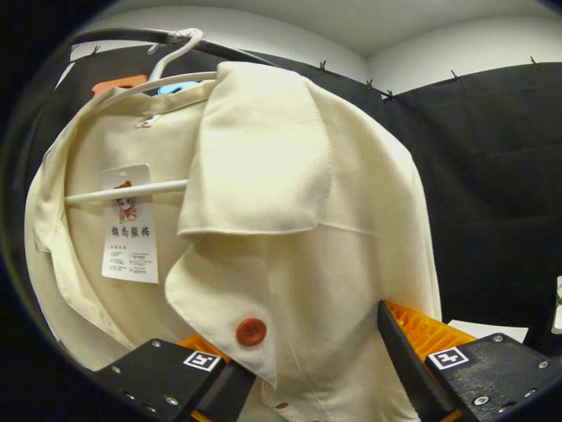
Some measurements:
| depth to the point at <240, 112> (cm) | 12.2 |
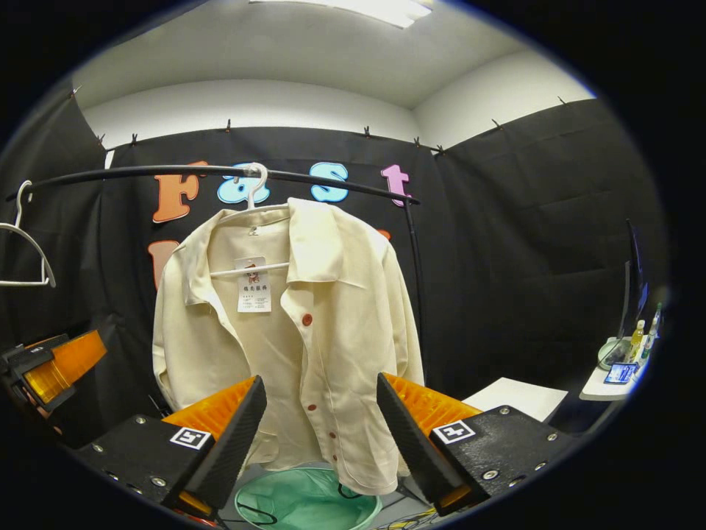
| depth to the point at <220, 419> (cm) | 7.8 |
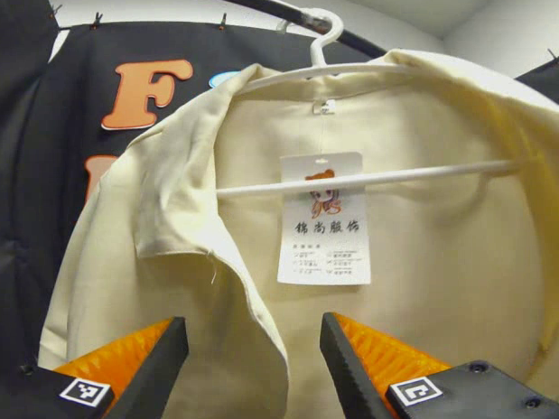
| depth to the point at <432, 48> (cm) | 171.7 |
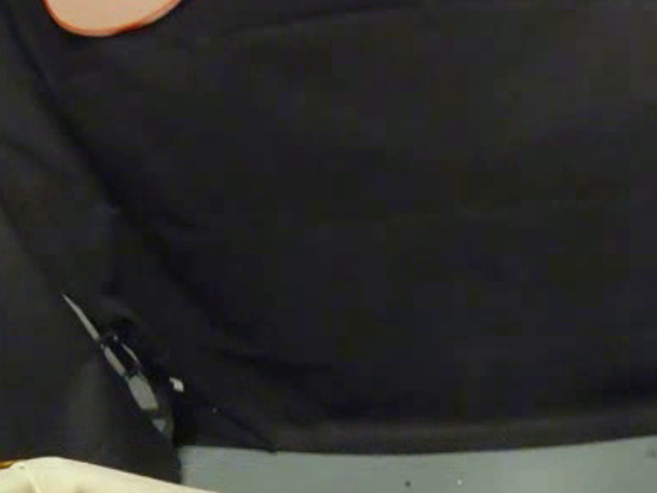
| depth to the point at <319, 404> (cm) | 120.6 |
